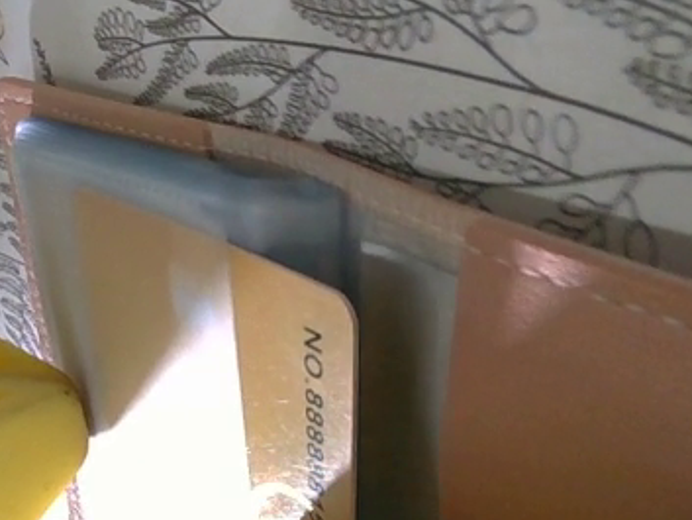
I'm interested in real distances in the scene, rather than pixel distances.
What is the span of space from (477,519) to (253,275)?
0.04 metres

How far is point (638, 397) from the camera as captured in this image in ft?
0.21

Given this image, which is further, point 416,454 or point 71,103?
point 71,103

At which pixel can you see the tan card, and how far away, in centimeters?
(285, 367), 8.5 centimeters

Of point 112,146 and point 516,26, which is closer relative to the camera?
point 516,26

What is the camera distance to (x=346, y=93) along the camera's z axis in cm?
8.3

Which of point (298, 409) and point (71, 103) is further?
point (71, 103)

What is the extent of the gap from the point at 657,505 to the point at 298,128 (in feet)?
0.18

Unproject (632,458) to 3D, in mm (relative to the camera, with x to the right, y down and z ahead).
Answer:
(24, 17, 65)

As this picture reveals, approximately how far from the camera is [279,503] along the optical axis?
3.69 inches

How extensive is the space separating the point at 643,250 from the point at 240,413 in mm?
52

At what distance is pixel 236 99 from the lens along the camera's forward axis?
9.6cm

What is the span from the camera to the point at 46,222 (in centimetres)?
11.6

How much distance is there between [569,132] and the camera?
67 mm

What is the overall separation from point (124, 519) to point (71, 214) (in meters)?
0.06

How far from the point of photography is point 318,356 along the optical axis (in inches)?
3.16

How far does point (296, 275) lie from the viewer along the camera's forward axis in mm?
79

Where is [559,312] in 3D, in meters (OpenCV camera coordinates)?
(0.018, 0.005, 0.066)
